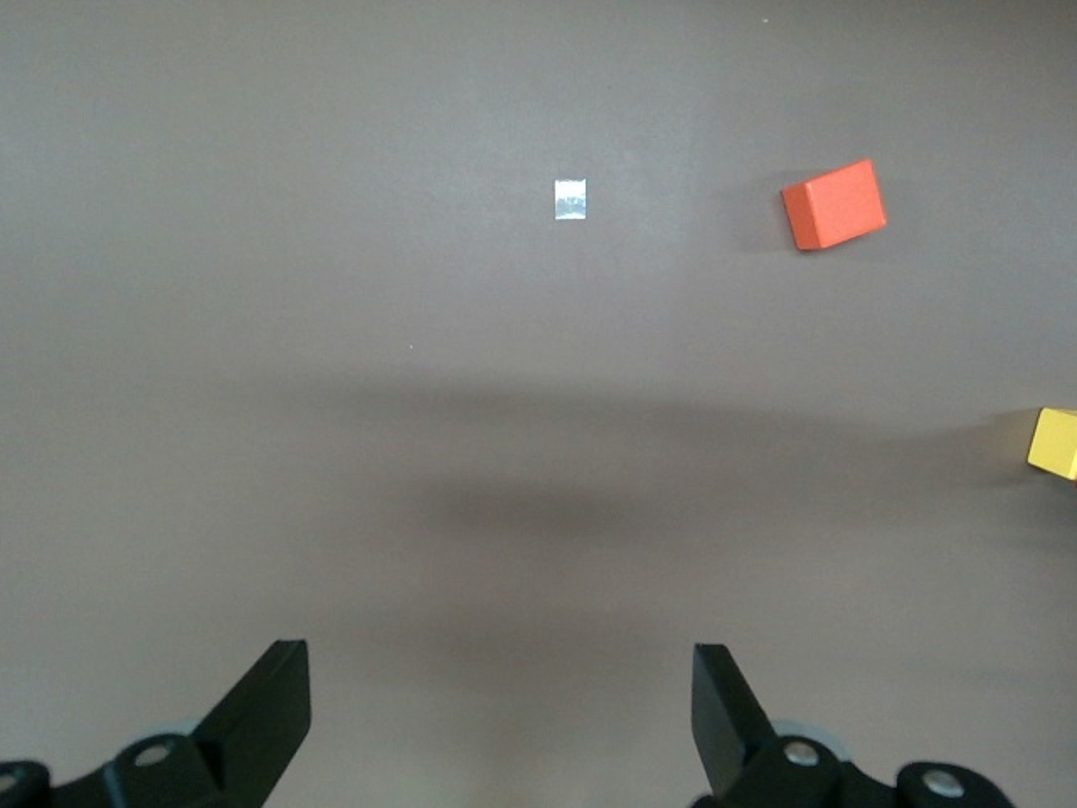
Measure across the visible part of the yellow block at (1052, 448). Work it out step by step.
Actual size ≈ 5.1 cm
Edges: (1052, 409), (1052, 472)
Apparent size = 472 - 409 = 63 px
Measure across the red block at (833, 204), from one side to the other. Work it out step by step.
Actual size ≈ 4.9 cm
Edges: (824, 175), (846, 240)
Apparent size = sqrt((846 - 824)^2 + (240 - 175)^2) = 69 px
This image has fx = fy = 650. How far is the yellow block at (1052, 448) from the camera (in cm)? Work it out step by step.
Distance = focal length * actual size / apparent size = 650 * 5.1 / 63 = 52.6 cm
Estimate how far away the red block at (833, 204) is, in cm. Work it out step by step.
Distance = focal length * actual size / apparent size = 650 * 4.9 / 69 = 46.2 cm
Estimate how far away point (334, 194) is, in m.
0.508
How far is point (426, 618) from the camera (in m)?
0.587
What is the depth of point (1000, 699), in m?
0.603
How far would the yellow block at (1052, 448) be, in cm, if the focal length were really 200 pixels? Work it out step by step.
Distance = focal length * actual size / apparent size = 200 * 5.1 / 63 = 16.2 cm
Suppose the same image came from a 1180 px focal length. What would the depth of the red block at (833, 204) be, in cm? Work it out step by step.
Distance = focal length * actual size / apparent size = 1180 * 4.9 / 69 = 83.8 cm
